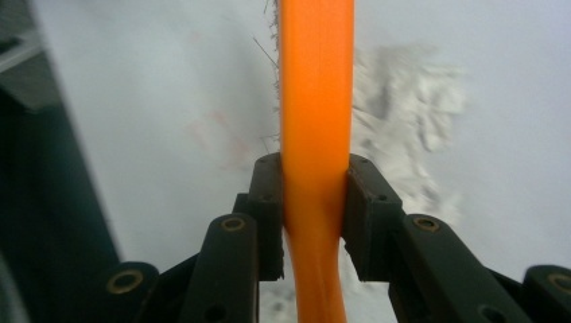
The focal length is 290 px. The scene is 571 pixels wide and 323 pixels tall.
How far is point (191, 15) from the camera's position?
25.2cm

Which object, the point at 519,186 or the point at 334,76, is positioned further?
the point at 519,186

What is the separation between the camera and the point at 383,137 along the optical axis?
8.28 inches

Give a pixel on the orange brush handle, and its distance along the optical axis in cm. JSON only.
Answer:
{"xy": [317, 101], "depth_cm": 8.5}

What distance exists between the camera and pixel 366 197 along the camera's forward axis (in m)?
0.076

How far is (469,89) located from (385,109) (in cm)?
6.3

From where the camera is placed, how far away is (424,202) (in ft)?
0.649

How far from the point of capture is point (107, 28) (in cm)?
25.5

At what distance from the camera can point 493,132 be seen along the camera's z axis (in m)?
0.205

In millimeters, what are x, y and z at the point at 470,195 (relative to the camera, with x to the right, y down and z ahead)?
(125, 23, 196)

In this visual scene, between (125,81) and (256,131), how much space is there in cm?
12.0

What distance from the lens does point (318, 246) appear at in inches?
3.65

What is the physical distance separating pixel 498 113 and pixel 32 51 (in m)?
1.255

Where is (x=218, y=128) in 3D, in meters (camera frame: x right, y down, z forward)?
(-0.051, -0.025, 0.224)

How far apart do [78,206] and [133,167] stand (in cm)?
9.0

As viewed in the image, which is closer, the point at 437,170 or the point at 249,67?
the point at 437,170

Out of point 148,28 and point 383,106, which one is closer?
point 383,106

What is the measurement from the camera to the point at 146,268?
60mm
